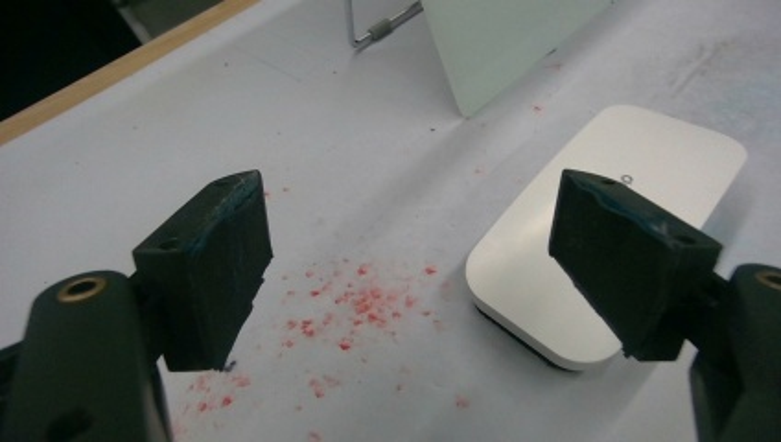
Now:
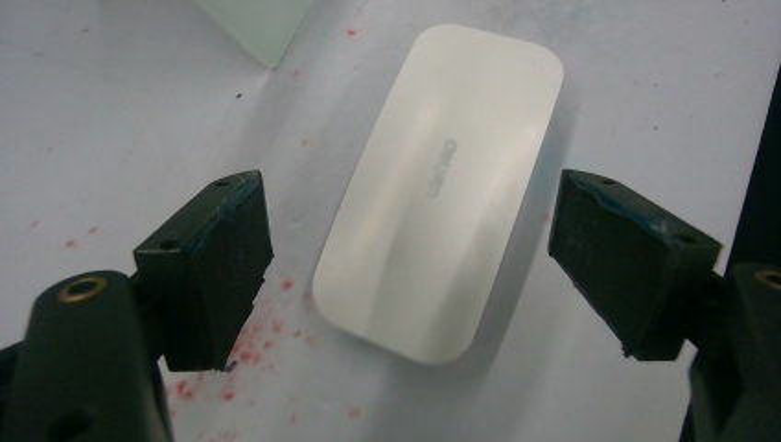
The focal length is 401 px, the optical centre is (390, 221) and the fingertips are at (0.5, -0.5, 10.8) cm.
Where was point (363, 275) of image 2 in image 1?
[526, 258]
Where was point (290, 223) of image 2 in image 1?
[447, 226]
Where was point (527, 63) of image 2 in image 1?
[708, 142]
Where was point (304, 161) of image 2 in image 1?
[474, 184]
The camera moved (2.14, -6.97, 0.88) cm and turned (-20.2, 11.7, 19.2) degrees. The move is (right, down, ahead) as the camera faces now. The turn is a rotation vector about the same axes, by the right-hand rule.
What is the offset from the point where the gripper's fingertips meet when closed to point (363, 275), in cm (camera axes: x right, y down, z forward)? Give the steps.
Match in image 1: (526, 258)
Lens distortion: small
Corrected for the turn = (526, 258) rotated by (20.2, -11.7, -19.2) degrees = (425, 84)
Disparity in y = 84 - 275 = -191 px
Pixels from centre = 84 - 221 = -137 px
Depth = (focal length · move down - pixels from centre · move ahead) / disparity = (401 · (-6.97) - (-137) · 0.88) / (-191) = (-2794.97 - (-120.56)) / (-191) = -2674.41 / (-191) = 14.0 cm
Right of the camera = (x - centre x) · depth / focal length = (363 - 390) · 14.0 / 401 = -0.9 cm
Down from the camera = (y - centre y) · depth / focal length = (275 - 221) · 14.0 / 401 = 1.9 cm
Offset = (right, down, depth) - fingertips = (-0.9, 1.9, 14.0) - (0.5, -0.5, 10.8) = (-1.4, 2.4, 3.2) cm
Between the fingers? no
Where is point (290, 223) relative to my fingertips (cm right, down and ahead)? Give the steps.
Match in image 1: (447, 226)
Lens distortion: small
Corrected for the turn = (447, 226) rotated by (20.2, -11.7, -19.2) degrees = (340, 75)
Disparity in y = 75 - 223 = -148 px
Pixels from centre = 75 - 221 = -146 px
Depth = (focal length · move down - pixels from centre · move ahead) / disparity = (401 · (-6.97) - (-146) · 0.88) / (-148) = (-2794.97 - (-128.48)) / (-148) = -2666.49 / (-148) = 18.0 cm
Right of the camera = (x - centre x) · depth / focal length = (290 - 390) · 18.0 / 401 = -4.5 cm
Down from the camera = (y - centre y) · depth / focal length = (223 - 221) · 18.0 / 401 = 0.1 cm
Offset = (right, down, depth) - fingertips = (-4.5, 0.1, 18.0) - (0.5, -0.5, 10.8) = (-5.0, 0.6, 7.2) cm
Between the fingers? no
